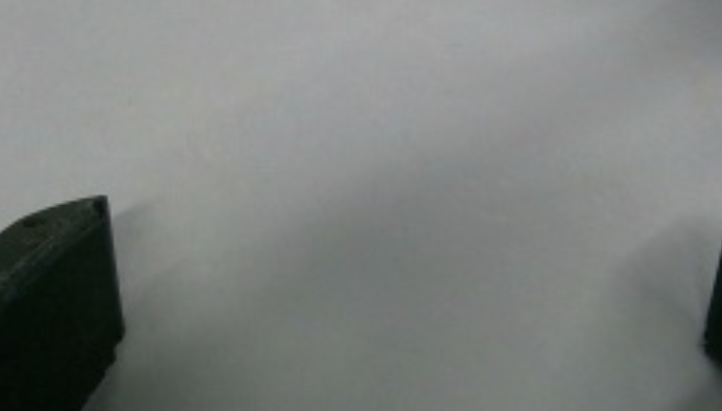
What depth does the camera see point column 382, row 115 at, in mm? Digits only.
117
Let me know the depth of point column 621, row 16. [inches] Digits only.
4.9
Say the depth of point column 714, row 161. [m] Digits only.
0.112
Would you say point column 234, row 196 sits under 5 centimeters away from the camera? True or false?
False
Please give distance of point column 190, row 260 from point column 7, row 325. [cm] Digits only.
4.3
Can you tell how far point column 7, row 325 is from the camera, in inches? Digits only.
2.5
